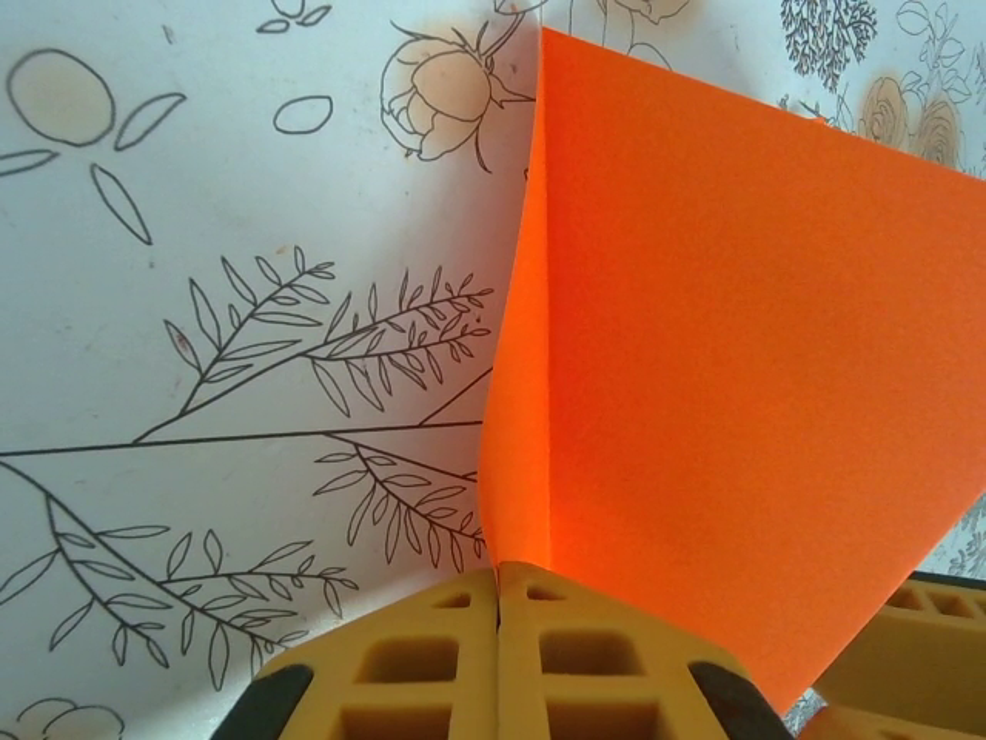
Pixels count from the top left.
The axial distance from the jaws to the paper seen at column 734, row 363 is 0.016 m.
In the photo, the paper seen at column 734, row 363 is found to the right of the gripper.
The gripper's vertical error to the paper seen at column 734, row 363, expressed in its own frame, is 0.033 m up.
